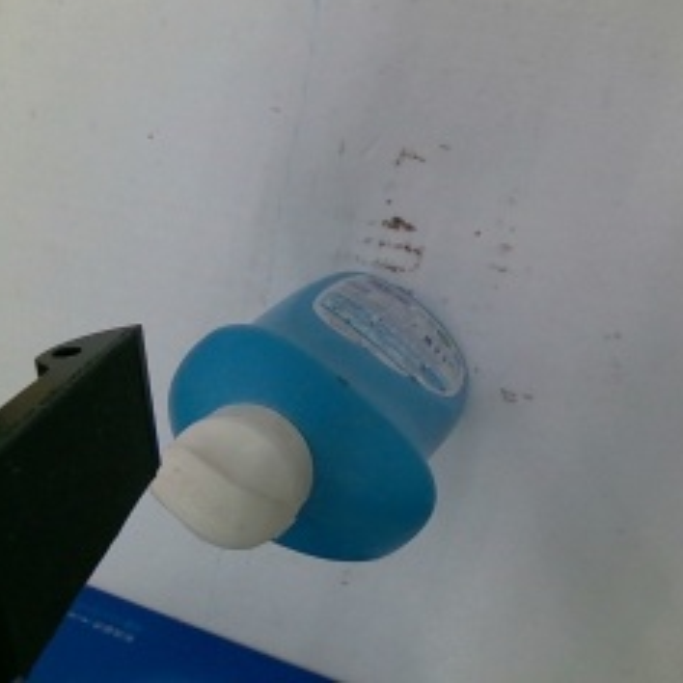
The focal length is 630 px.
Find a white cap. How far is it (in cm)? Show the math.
Pixel: (235, 476)
Edge pixels: (188, 526), (291, 423)
Apparent size = √((291 - 188)² + (526 - 423)²) = 146 px
True size ≈ 3.1 cm
Distance from the camera = focal length · true size / apparent size = 630 · 3.1 / 146 = 13.4 cm
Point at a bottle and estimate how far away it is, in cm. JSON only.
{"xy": [319, 392], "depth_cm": 16.4}
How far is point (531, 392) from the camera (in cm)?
31.8
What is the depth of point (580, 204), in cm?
29.8
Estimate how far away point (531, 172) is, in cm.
30.0
